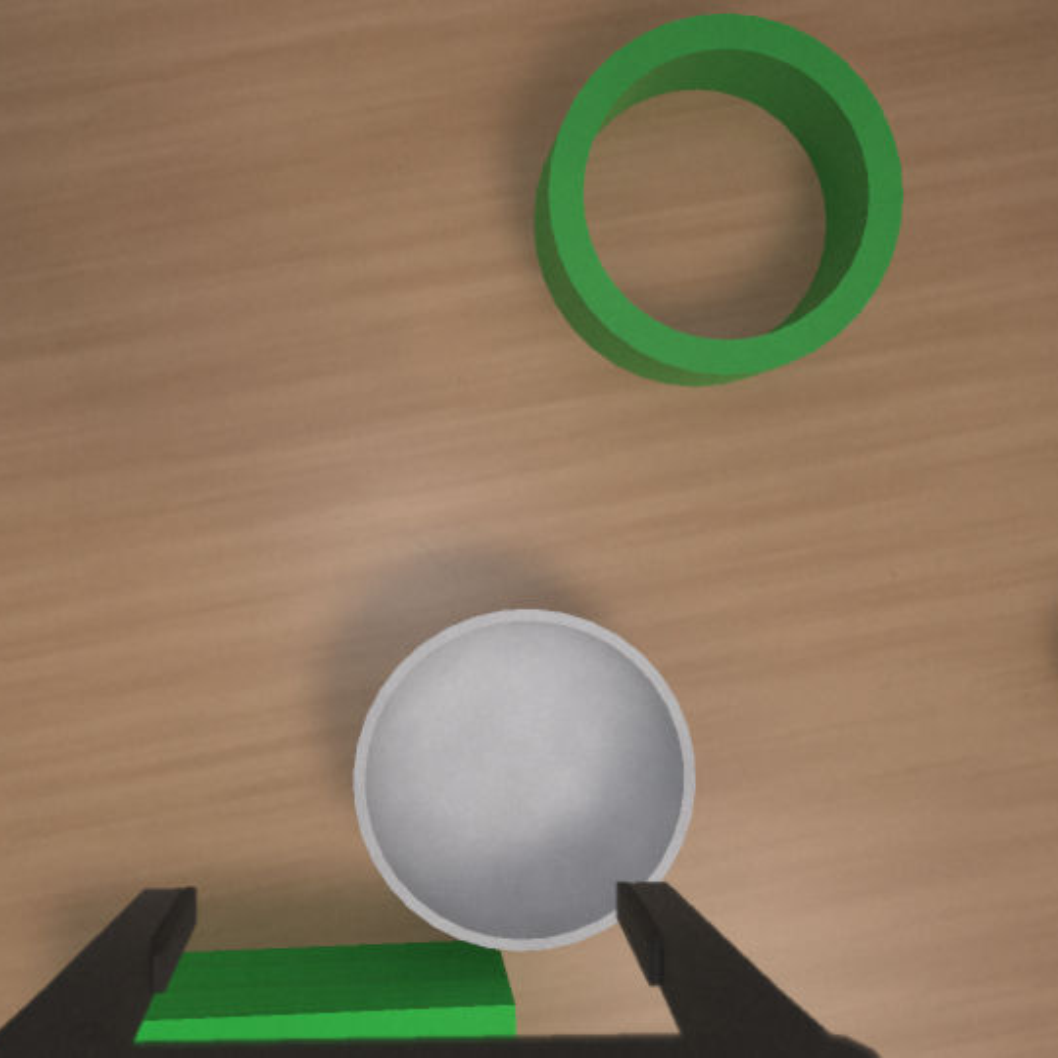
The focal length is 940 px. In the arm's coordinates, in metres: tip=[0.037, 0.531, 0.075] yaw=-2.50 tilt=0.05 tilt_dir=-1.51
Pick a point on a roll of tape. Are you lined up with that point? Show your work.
Roll of tape: at (810, 116)
Where the gripper would land: (394, 731)
Gap right in the picture ≈ 0.115 m
Gap up in the picture ≈ 0.169 m
Picture right, in the arm's axes = (cos(yaw), sin(yaw)) = (cos(-2.50), sin(-2.50)) = (-0.801, -0.598)
Picture up, in the arm's axes = (-sin(yaw), cos(yaw)) = (0.598, -0.801)
Move = gap right · picture right + gap up · picture up = 0.115 · (-0.801, -0.598) + 0.169 · (0.598, -0.801) = (0.009, -0.204) m
Goal = tip + move = (0.037, 0.531) + (0.009, -0.204) = (0.046, 0.327) m
Distance to move = √(0.009² + (-0.204)²) = 0.204 m
Lined up (within 0.02 m)? 0.204 ≥ 0.02, so no
